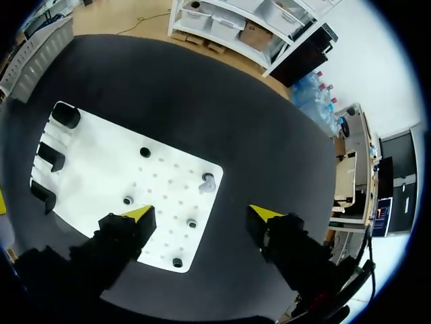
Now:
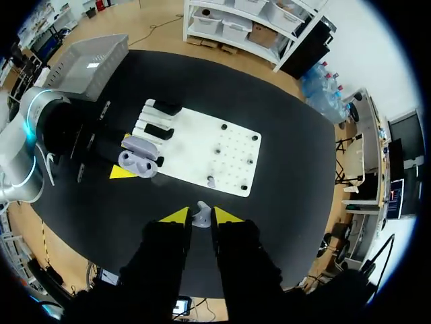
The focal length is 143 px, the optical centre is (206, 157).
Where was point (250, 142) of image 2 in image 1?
[198, 183]
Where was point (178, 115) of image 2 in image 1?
[79, 128]
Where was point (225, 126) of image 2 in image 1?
[146, 151]
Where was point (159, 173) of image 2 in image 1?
[60, 216]
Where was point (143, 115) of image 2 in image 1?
[48, 125]
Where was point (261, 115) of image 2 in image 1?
[230, 128]
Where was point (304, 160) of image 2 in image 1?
[295, 205]
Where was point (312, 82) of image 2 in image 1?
[304, 92]
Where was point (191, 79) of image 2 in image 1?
[120, 66]
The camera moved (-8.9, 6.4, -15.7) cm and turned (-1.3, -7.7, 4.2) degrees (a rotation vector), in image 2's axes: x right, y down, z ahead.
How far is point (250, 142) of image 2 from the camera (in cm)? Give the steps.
In image 1: (198, 183)
Lens distortion: small
Without the rotation = (198, 183) rotated by (1.3, 7.7, -4.2) degrees = (219, 180)
Parallax in y = 180 - 142 = 38 px
Pixels from centre = 180 - 157 = 23 px
Depth = (focal length · move down - pixels from centre · move ahead) / parallax = (143 · 6.4 - 23 · (-15.7)) / 38 = (915.2 - (-361.1)) / 38 = 1276.3 / 38 = 33.6 cm
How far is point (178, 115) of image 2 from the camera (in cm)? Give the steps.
In image 1: (79, 128)
Lens distortion: too large to triangulate
Depth ≈ 31.2 cm
